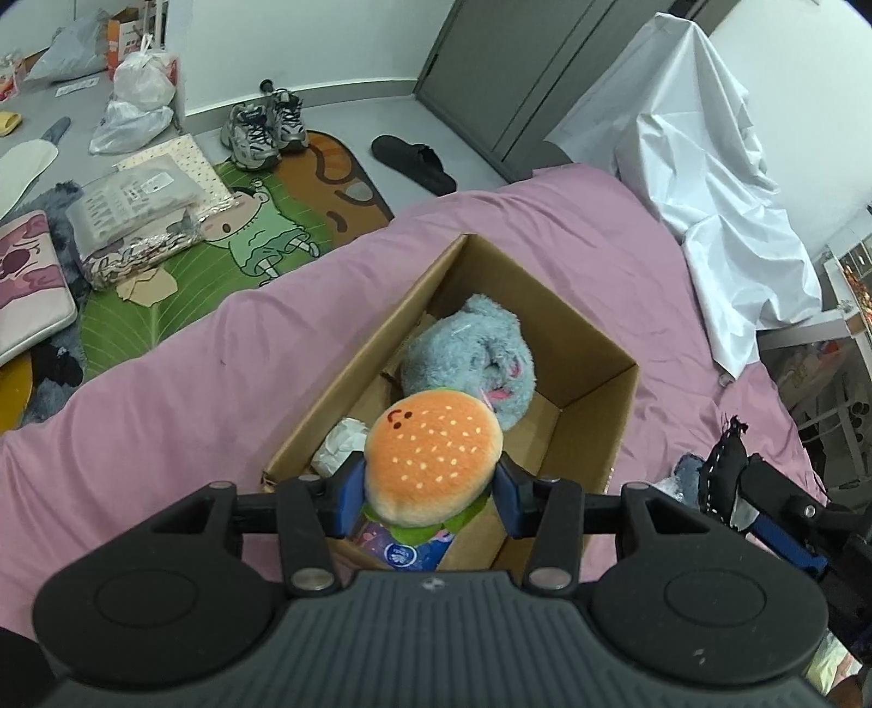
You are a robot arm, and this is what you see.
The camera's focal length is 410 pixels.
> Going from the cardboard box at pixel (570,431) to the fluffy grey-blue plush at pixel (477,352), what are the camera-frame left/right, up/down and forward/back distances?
0.074 m to the left / 0.056 m up / 0.040 m back
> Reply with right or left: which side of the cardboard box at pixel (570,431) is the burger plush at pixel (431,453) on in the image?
left
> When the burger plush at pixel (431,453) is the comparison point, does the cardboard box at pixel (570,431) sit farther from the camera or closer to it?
farther
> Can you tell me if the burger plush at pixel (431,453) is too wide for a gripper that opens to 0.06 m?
nope
